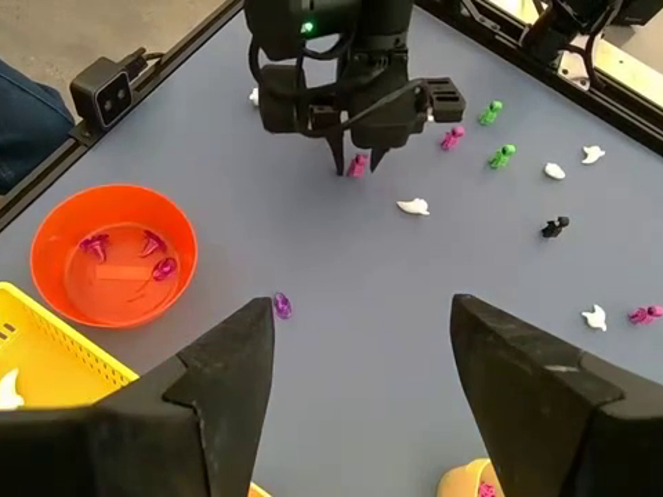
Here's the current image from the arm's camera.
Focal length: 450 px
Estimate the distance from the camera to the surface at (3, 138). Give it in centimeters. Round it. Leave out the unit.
55
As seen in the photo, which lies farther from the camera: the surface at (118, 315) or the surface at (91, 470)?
surface at (118, 315)
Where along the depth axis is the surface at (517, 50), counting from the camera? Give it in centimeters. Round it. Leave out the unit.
64
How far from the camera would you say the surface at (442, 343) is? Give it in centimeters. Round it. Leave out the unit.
43
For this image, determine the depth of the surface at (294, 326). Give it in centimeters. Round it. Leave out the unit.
40
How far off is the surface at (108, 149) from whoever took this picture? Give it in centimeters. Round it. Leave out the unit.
42
